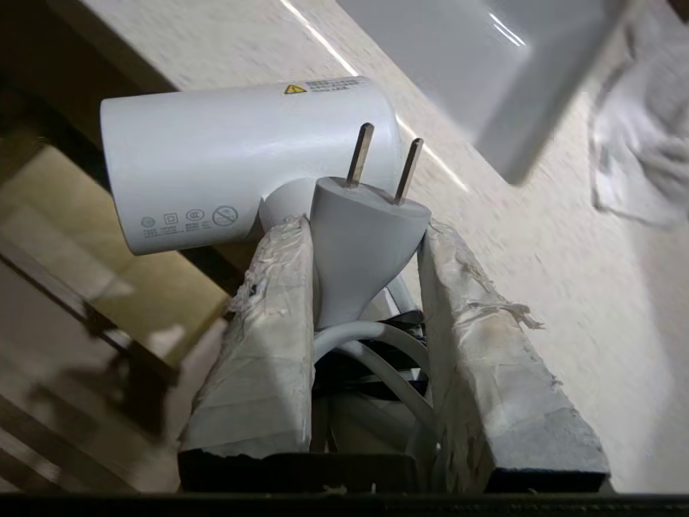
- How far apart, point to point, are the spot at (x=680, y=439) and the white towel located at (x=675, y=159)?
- 19 centimetres
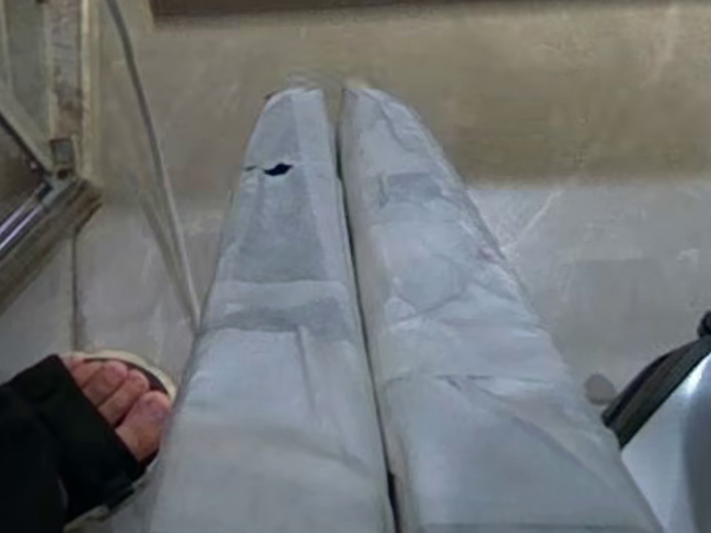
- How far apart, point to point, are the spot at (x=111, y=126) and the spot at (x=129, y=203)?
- 5 centimetres
